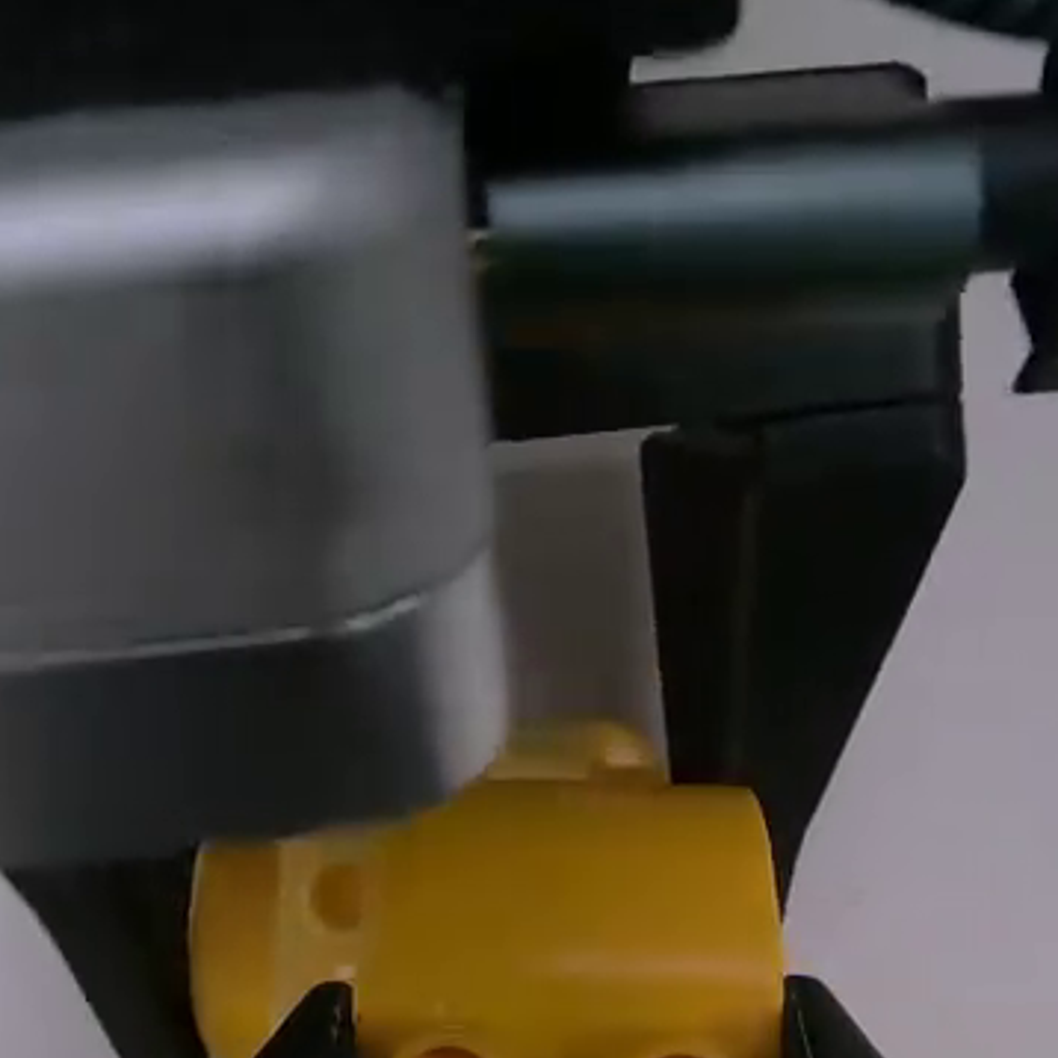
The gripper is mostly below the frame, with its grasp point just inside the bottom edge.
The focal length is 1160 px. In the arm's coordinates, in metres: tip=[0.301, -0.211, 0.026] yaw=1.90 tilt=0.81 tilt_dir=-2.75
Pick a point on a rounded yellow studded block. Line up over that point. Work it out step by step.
Rounded yellow studded block: pixel (571, 891)
Going straight down, the gripper lands at: (542, 1053)
Error right in the picture ≈ 0.003 m
Error up in the picture ≈ 0.013 m
Picture right, in the arm's axes = (cos(yaw), sin(yaw)) = (cos(1.90), sin(1.90)) = (-0.323, 0.946)
Picture up, in the arm's axes = (-sin(yaw), cos(yaw)) = (-0.946, -0.323)
Move = error right × picture right + error up × picture up = 0.003 × (-0.323, 0.946) + 0.013 × (-0.946, -0.323) = (-0.013, -0.001) m
Target = tip + move = (0.301, -0.211) + (-0.013, -0.001) = (0.288, -0.212) m
Length of the move = √((-0.013)² + (-0.001)²) = 0.013 m
Lined up to begin with (within 0.02 m)? 0.013 < 0.02, so yes
